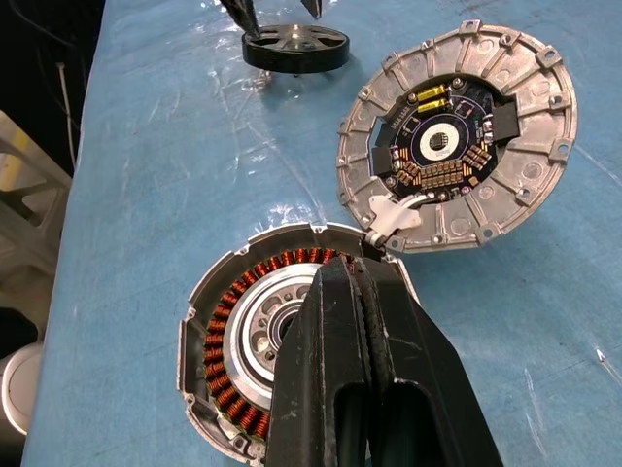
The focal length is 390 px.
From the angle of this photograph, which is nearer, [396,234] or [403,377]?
[403,377]

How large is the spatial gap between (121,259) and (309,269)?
0.125m

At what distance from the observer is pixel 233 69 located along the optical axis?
32.8cm

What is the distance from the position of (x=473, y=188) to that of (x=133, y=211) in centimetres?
20.1

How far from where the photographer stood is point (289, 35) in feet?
0.991

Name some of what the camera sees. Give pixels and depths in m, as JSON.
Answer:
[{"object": "motor housing", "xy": [244, 332], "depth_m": 0.147}]

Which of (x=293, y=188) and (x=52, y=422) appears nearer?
(x=52, y=422)

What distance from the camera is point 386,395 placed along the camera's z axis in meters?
0.061

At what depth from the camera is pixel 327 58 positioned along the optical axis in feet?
0.917

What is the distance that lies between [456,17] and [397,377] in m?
0.336

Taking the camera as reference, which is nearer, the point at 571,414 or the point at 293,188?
the point at 571,414

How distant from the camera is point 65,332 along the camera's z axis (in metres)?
0.201

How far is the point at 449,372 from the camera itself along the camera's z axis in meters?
0.063

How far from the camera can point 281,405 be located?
6.1 centimetres

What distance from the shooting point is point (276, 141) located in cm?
25.8

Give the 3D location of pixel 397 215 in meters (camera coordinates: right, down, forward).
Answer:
(0.037, -0.008, 0.152)

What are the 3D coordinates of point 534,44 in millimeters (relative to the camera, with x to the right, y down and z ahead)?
(81, -67, 134)

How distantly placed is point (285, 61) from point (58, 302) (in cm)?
21.4
